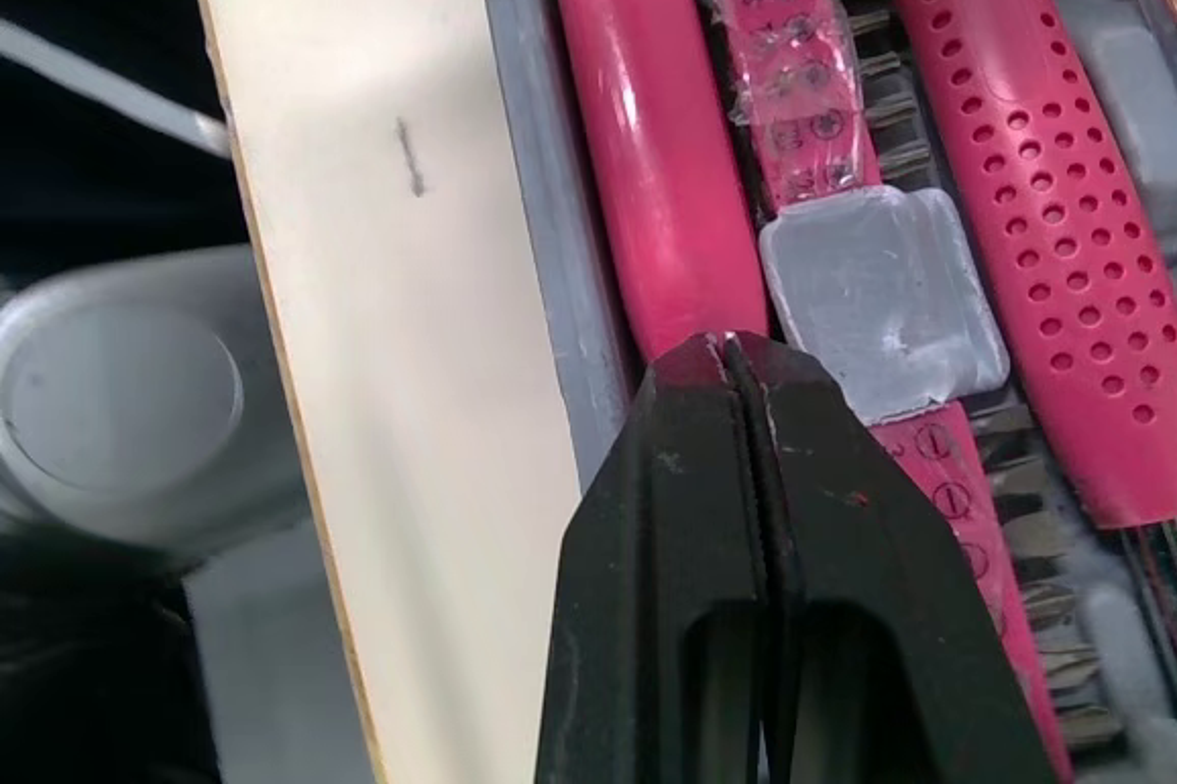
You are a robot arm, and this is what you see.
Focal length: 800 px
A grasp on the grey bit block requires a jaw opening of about 0.027 metres.
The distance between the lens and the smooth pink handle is 0.114 metres.
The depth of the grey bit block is 0.108 metres.
